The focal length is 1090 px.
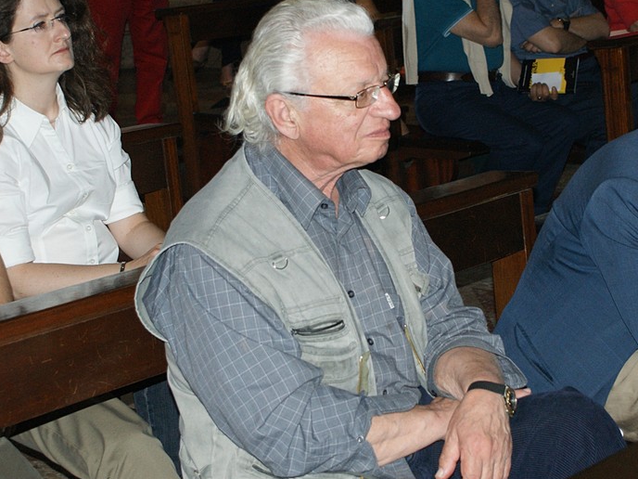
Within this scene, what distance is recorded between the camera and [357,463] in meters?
1.69

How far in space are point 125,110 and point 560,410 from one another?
20.4 ft

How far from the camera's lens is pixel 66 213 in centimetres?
274

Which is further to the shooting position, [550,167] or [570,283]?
[550,167]

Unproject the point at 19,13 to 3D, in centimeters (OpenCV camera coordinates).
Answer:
(-72, -55, 271)

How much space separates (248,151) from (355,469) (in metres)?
0.57

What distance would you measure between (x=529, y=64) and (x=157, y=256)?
10.0 feet

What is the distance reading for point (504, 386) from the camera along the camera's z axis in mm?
1854

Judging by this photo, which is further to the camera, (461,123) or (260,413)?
(461,123)

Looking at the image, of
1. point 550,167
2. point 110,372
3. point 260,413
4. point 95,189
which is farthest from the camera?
point 550,167

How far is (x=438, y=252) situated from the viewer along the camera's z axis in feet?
6.73

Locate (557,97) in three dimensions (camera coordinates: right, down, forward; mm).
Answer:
(990, -592, 4483)

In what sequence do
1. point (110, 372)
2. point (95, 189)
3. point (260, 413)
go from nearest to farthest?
point (260, 413), point (110, 372), point (95, 189)

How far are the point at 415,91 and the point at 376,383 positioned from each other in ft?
9.20

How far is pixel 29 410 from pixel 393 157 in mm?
2770

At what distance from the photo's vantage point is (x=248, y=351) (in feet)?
5.37

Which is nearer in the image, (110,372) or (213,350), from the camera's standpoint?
(213,350)

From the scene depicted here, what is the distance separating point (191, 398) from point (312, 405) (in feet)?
0.66

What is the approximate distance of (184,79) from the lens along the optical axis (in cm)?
484

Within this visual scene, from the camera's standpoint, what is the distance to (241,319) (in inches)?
64.8

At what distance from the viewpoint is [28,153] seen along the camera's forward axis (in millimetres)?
2657

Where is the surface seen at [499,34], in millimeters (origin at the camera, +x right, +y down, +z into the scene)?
(726, -824, 4367)

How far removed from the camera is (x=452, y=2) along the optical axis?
4.34 m
